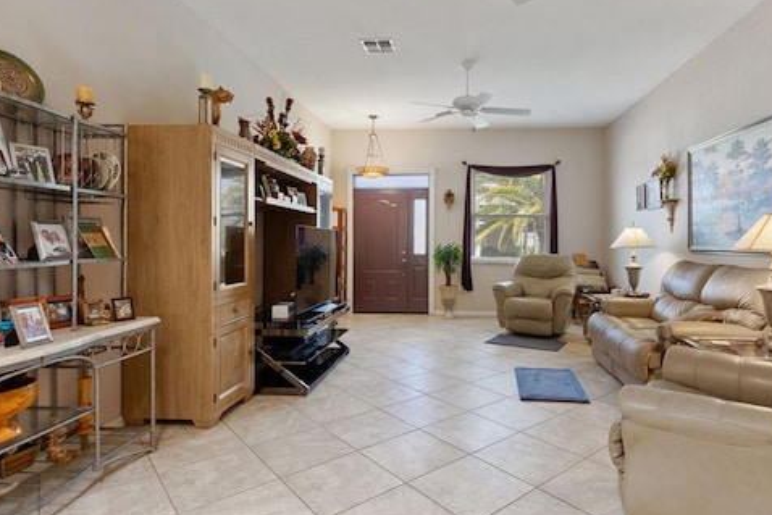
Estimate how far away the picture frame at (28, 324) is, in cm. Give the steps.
Opposite edges: (24, 302), (37, 345)
Actual size ≈ 19.1 cm
Apparent size = sqrt((37 - 24)^2 + (345 - 302)^2) = 45 px
Focal length ≈ 440 px
Distance from the camera = focal length * actual size / apparent size = 440 * 19.1 / 45 = 186.8 cm
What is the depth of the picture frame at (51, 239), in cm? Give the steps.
Opposite edges: (34, 241), (69, 241)
Actual size ≈ 17.4 cm
Apparent size = 69 - 34 = 35 px
Distance from the camera = focal length * actual size / apparent size = 440 * 17.4 / 35 = 218.7 cm
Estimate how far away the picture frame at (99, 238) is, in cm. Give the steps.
Opposite edges: (86, 218), (105, 258)
Actual size ≈ 24.4 cm
Apparent size = sqrt((105 - 86)^2 + (258 - 218)^2) = 44 px
Distance from the camera = focal length * actual size / apparent size = 440 * 24.4 / 44 = 244.0 cm
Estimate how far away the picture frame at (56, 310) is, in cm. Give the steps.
Opposite edges: (58, 295), (58, 329)
Actual size ≈ 16.7 cm
Apparent size = 329 - 295 = 34 px
Distance from the camera = focal length * actual size / apparent size = 440 * 16.7 / 34 = 216.1 cm
